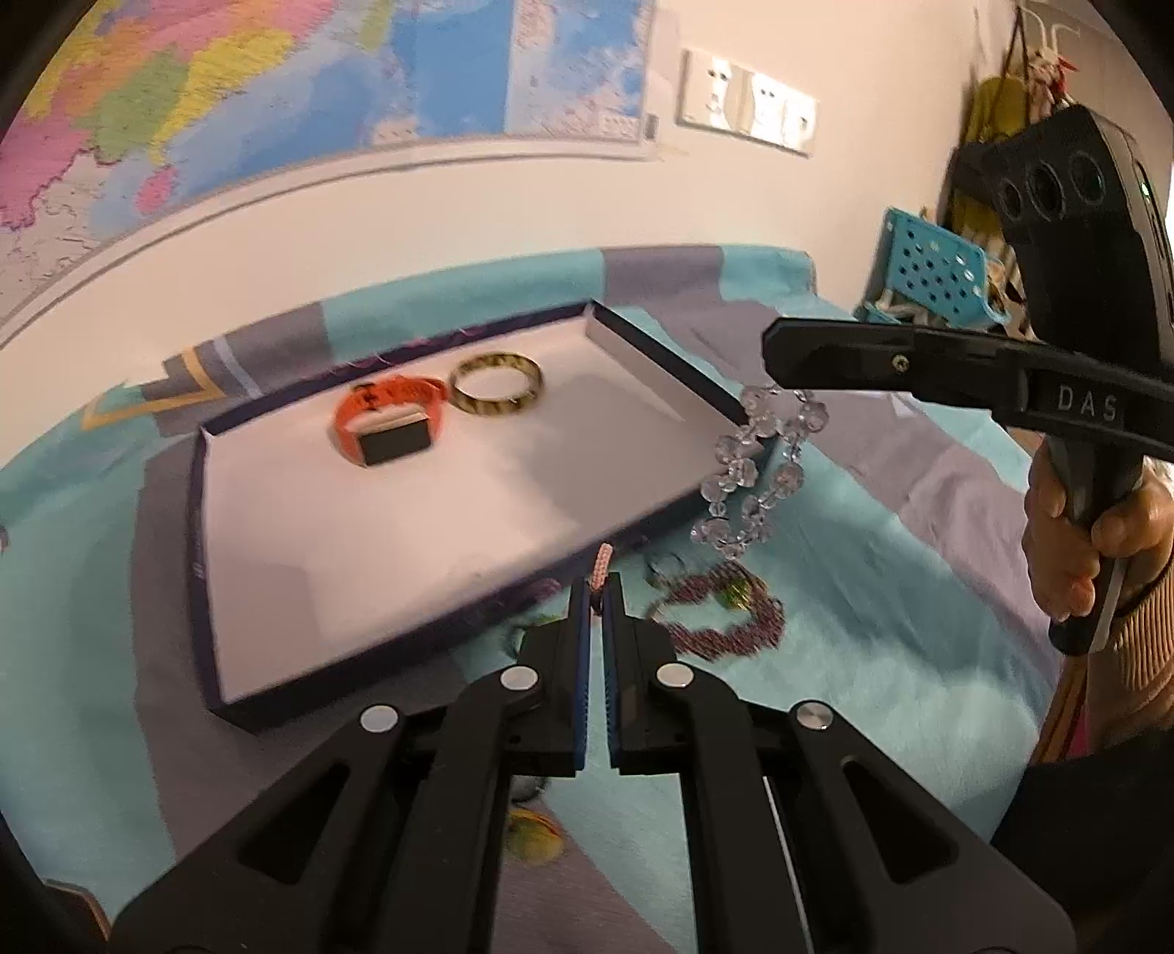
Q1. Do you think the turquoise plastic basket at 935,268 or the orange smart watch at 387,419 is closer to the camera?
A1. the orange smart watch

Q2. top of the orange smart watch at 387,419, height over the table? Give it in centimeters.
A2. 2.4 cm

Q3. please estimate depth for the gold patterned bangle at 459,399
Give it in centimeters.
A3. 26.5 cm

